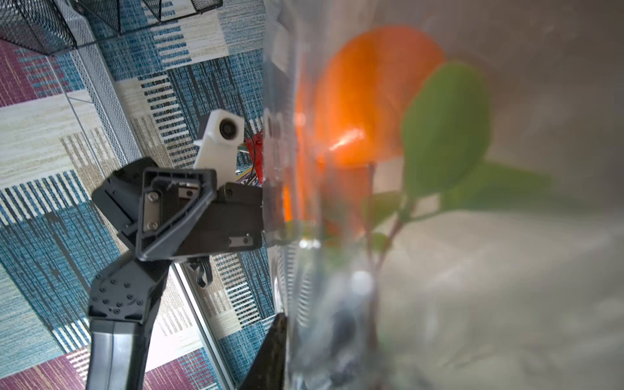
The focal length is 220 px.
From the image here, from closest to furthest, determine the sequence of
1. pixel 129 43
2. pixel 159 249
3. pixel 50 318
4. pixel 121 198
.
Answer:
pixel 159 249 < pixel 121 198 < pixel 129 43 < pixel 50 318

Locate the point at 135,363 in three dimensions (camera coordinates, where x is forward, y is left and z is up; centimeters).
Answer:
(27.3, 21.7, -19.9)

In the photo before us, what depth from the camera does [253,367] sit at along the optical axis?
0.06 m

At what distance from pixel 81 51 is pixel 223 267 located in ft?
1.77

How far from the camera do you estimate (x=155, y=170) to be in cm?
16.7

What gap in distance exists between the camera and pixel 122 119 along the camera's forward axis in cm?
46.8

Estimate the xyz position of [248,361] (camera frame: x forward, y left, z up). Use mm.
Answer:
(64, 18, -46)

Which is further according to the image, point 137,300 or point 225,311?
point 225,311

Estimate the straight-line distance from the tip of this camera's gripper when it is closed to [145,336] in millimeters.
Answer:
301

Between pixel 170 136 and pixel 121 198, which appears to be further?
pixel 170 136

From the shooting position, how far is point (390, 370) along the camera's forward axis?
5.15 inches

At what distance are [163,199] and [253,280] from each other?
0.54 m

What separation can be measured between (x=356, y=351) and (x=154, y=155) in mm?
610

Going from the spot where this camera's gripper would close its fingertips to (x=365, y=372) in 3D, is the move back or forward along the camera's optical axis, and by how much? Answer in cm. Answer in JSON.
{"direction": "back", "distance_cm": 3.5}

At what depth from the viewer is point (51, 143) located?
18.48 inches

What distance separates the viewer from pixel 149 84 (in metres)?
0.49

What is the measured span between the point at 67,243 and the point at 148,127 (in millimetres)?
317

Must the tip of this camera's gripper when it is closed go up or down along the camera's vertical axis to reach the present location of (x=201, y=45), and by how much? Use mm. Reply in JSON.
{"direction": "up", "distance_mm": 368}

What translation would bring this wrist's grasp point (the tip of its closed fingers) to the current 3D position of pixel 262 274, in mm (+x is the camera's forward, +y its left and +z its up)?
(559, 139, -177)

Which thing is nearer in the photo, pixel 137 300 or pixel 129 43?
pixel 137 300

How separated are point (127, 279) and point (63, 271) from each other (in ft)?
1.55

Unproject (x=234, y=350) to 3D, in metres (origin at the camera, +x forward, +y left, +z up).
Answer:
(0.681, 0.232, -0.459)

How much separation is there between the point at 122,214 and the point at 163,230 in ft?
0.39

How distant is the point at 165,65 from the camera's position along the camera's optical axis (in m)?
0.49

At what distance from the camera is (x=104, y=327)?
25.6 cm

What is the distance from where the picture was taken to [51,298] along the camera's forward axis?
523 mm

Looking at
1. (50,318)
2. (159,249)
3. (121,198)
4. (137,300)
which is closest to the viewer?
(159,249)
